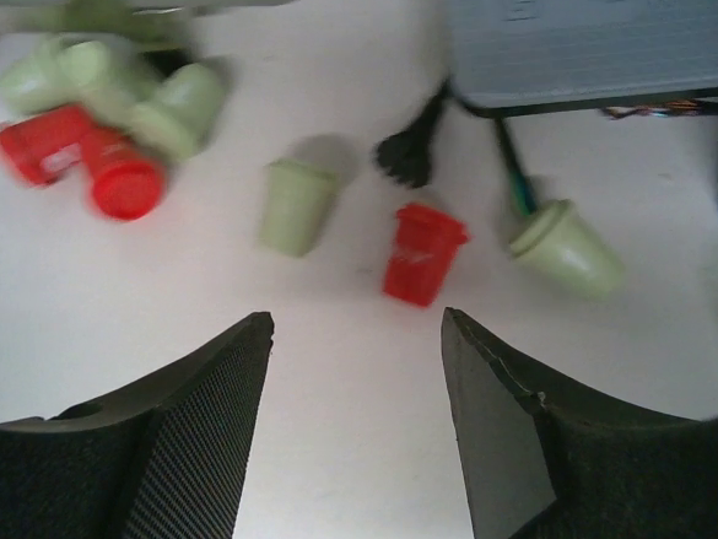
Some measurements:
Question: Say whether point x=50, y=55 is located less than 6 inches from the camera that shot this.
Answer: No.

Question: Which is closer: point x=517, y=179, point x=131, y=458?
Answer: Point x=131, y=458.

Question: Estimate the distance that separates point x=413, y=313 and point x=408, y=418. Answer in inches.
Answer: ~2 inches.

